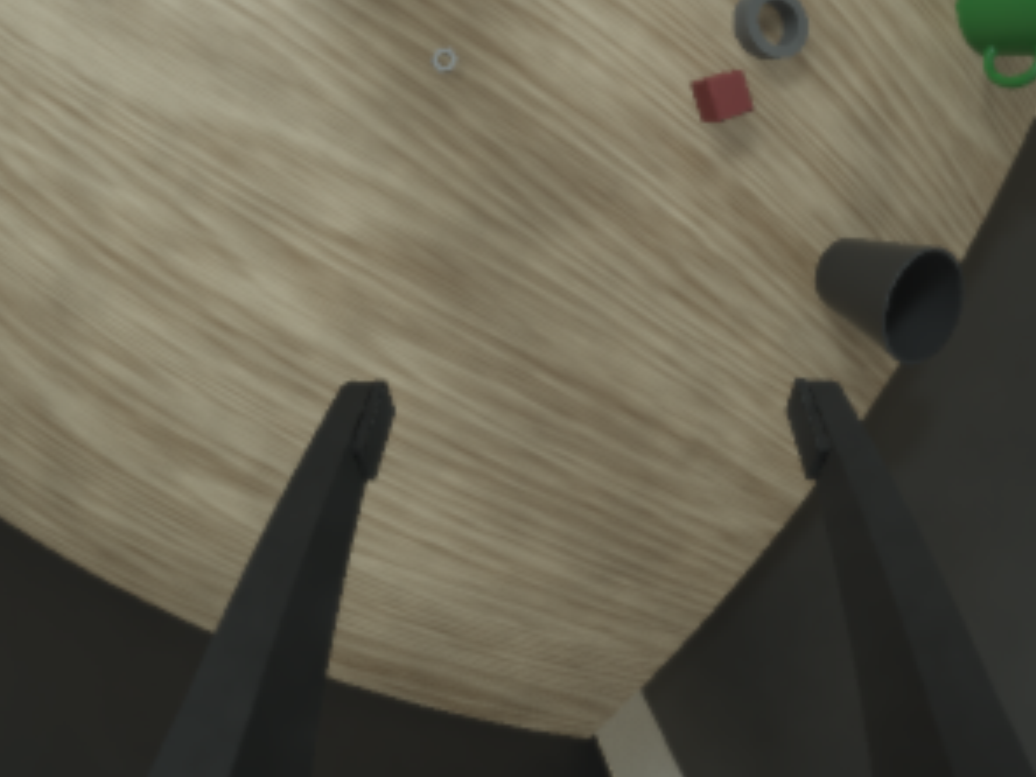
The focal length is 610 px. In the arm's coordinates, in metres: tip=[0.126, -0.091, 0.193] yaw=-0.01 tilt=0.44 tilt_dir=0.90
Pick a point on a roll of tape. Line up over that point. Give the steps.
Roll of tape: pixel (785, 12)
Where the gripper would land: (461, 202)
Error right in the image ≈ 0.213 m
Error up in the image ≈ 0.126 m
Image right, in the arm's axes = (cos(yaw), sin(yaw)) = (cos(-0.01), sin(-0.01)) = (1.000, -0.010)
Image up, in the arm's axes = (-sin(yaw), cos(yaw)) = (0.010, 1.000)
Move = error right × image right + error up × image up = 0.213 × (1.000, -0.010) + 0.126 × (0.010, 1.000) = (0.214, 0.124) m
New position = tip + move = (0.126, -0.091) + (0.214, 0.124) = (0.340, 0.033) m
Distance to move = √(0.214² + 0.124²) = 0.247 m
Lined up to begin with (within 0.02 m)? 0.247 ≥ 0.02, so no
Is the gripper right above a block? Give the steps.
Block: pixel (722, 96)
Where the gripper would land: (461, 202)
Error right in the image ≈ 0.155 m
Error up in the image ≈ 0.064 m
Image right, in the arm's axes = (cos(yaw), sin(yaw)) = (cos(-0.01), sin(-0.01)) = (1.000, -0.010)
Image up, in the arm's axes = (-sin(yaw), cos(yaw)) = (0.010, 1.000)
Move = error right × image right + error up × image up = 0.155 × (1.000, -0.010) + 0.064 × (0.010, 1.000) = (0.156, 0.062) m
New position = tip + move = (0.126, -0.091) + (0.156, 0.062) = (0.282, -0.029) m
Distance to move = √(0.156² + 0.062²) = 0.168 m
Lined up (within 0.02 m)? 0.168 ≥ 0.02, so no
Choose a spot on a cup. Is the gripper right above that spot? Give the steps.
Cup: pixel (915, 299)
Where the gripper would land: (461, 202)
Error right in the image ≈ 0.315 m
Error up in the image ≈ -0.070 m
Image right, in the arm's axes = (cos(yaw), sin(yaw)) = (cos(-0.01), sin(-0.01)) = (1.000, -0.010)
Image up, in the arm's axes = (-sin(yaw), cos(yaw)) = (0.010, 1.000)
Move = error right × image right + error up × image up = 0.315 × (1.000, -0.010) + (-0.070) × (0.010, 1.000) = (0.314, -0.073) m
New position = tip + move = (0.126, -0.091) + (0.314, -0.073) = (0.440, -0.164) m
Distance to move = √(0.314² + (-0.073)²) = 0.322 m
Lined up (within 0.02 m)? 0.322 ≥ 0.02, so no
